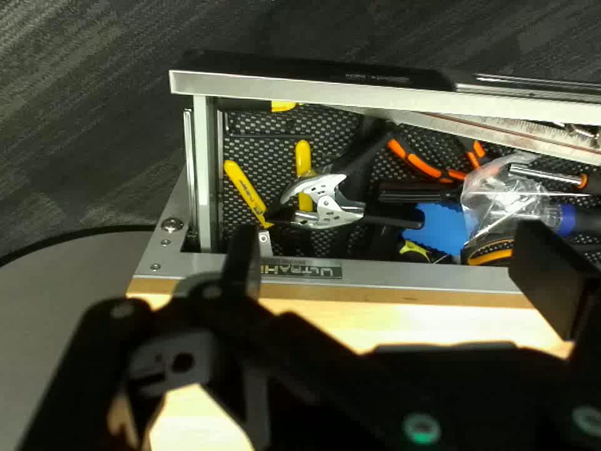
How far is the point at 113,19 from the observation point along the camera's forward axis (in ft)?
3.724

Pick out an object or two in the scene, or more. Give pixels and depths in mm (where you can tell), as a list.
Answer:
- silvery clamp (330, 210)
- pulled-out drawer (358, 94)
- metal bar (526, 135): 443 mm
- clear bag (493, 193)
- yellow handle (245, 190)

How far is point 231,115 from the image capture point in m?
0.435

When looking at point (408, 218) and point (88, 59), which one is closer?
point (408, 218)

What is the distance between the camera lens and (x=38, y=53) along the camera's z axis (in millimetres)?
1180

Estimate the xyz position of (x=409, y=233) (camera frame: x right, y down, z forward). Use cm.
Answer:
(11.4, 0.8, 47.5)

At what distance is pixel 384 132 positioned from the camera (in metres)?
0.430

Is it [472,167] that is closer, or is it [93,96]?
[472,167]

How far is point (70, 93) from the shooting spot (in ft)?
4.027

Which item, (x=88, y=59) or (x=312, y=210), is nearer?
(x=312, y=210)

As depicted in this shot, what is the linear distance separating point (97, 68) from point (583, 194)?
114.3 cm

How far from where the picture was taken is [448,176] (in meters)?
0.468

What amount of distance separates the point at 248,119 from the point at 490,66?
3.173ft

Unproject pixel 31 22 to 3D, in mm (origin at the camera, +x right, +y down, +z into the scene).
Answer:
(-647, -489, 1145)

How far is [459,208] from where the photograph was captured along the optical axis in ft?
1.534

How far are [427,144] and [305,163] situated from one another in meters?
0.124

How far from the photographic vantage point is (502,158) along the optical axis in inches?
18.24

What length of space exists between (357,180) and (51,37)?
1053 mm
